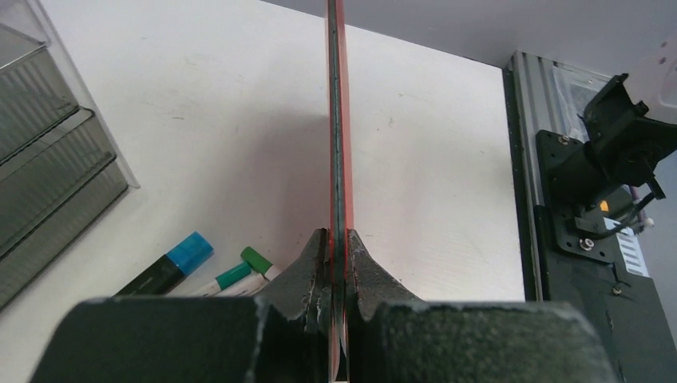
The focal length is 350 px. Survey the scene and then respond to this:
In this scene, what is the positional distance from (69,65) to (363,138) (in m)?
0.29

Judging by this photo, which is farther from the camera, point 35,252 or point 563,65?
point 563,65

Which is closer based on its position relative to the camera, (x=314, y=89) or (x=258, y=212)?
(x=258, y=212)

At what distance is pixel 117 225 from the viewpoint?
1.037ft

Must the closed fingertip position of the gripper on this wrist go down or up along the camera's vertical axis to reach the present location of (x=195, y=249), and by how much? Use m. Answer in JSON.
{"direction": "down", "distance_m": 0.029}

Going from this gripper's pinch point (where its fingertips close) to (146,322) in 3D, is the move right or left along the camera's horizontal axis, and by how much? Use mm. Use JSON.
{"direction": "left", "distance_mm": 17}

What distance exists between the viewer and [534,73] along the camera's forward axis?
0.59m

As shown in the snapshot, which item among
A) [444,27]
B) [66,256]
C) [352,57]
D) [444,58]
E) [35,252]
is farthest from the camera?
[444,27]

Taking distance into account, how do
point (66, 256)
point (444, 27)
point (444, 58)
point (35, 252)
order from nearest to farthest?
point (35, 252), point (66, 256), point (444, 58), point (444, 27)

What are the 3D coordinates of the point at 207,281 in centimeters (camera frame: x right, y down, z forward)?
(-11.9, 7.6, 30.4)

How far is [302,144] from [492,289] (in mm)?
260

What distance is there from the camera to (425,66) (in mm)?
540

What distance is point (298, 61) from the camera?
49.2 centimetres

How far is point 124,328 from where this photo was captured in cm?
3.2

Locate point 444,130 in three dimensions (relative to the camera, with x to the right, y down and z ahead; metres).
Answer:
(0.137, -0.088, 0.468)

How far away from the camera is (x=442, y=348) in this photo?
31mm

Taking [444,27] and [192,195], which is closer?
[192,195]

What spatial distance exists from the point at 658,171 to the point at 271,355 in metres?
0.66

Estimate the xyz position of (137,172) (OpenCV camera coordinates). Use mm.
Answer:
(-209, -23, 350)

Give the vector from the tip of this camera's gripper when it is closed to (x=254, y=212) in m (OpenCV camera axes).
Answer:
(-0.088, -0.001, 0.200)

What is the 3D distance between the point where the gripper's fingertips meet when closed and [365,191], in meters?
0.24

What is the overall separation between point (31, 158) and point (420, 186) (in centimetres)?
34.8

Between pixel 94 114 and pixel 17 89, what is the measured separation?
0.171 feet

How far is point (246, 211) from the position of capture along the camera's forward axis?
348 mm

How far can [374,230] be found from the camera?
36.3 cm

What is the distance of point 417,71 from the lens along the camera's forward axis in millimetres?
530

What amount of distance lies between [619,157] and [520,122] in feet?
0.66
